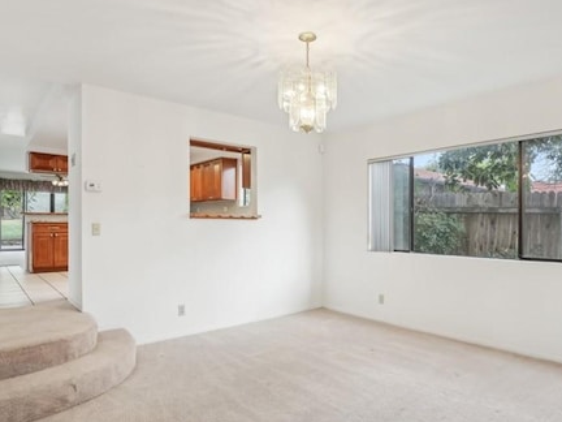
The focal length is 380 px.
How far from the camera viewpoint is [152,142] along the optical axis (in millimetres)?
4291

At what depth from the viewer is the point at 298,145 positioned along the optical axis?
18.2 feet

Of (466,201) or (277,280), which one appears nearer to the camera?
(466,201)

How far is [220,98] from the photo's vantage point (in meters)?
4.20

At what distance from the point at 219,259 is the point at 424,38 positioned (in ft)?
10.8

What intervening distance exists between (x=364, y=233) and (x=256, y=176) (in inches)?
64.9

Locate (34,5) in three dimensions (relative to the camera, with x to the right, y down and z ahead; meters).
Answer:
(-1.48, -1.24, 2.49)

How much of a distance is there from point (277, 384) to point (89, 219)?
238cm

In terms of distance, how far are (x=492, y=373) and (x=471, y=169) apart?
2.15 meters

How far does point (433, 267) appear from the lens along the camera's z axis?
14.2ft

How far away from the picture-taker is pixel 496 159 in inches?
155

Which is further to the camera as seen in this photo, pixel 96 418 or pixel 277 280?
pixel 277 280

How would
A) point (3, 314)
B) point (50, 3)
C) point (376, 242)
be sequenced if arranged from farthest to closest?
1. point (376, 242)
2. point (3, 314)
3. point (50, 3)

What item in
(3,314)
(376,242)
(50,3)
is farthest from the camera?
(376,242)

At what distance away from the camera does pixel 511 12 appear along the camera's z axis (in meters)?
2.33

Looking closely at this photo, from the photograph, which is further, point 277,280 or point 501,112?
point 277,280

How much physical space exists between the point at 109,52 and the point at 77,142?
1.25 meters

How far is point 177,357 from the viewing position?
12.2 ft

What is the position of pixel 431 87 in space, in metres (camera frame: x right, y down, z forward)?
(1.49, -1.21, 3.70)

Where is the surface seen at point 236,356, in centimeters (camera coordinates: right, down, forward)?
(-42, 141, 371)

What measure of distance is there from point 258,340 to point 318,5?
328cm

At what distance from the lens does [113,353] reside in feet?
10.7

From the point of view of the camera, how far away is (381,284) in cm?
492
